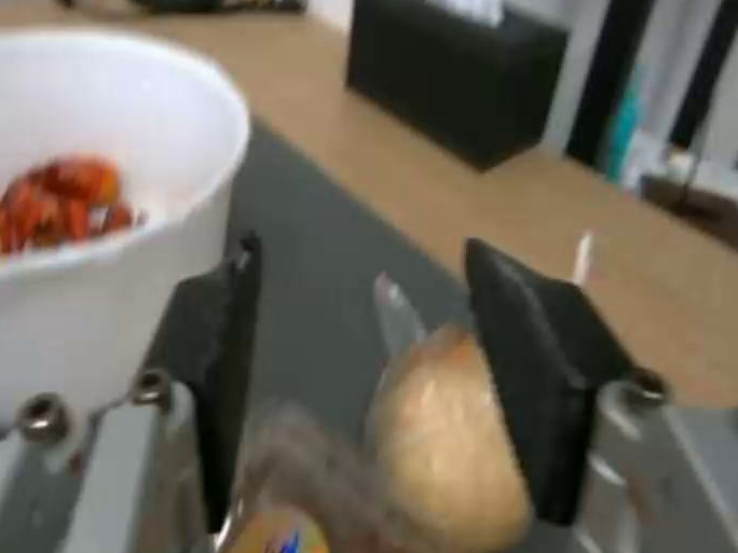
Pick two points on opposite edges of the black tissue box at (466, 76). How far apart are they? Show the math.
Real span ≈ 22.2 cm
Edges: (351, 30), (549, 110)
Apparent span = √((549 − 351)² + (110 − 30)²) = 214 px
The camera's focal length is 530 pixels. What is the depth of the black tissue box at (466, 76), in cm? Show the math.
Depth = focal length × real span / apparent span = 530 × 22.2 / 214 = 55.0 cm
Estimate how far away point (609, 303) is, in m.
0.393
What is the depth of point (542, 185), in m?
0.512
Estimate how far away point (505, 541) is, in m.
0.242
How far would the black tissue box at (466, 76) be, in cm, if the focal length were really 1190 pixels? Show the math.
Depth = focal length × real span / apparent span = 1190 × 22.2 / 214 = 123.4 cm
